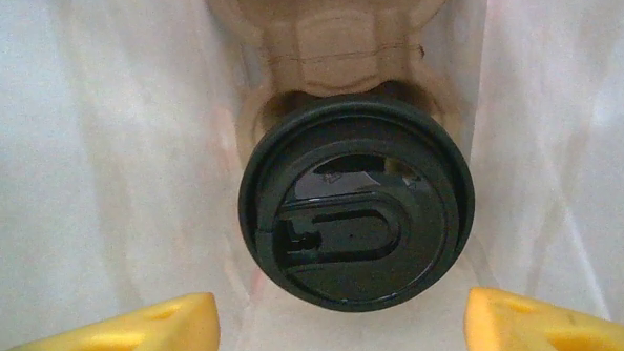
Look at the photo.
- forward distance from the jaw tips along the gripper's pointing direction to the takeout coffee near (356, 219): 5.4 centimeters.
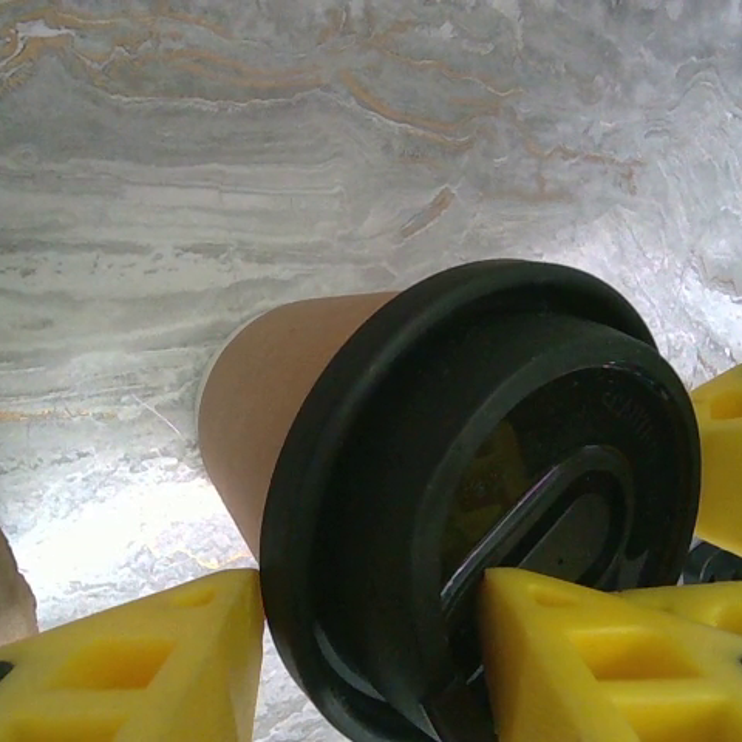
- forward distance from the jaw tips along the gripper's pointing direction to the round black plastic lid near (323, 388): 1.1 centimeters.
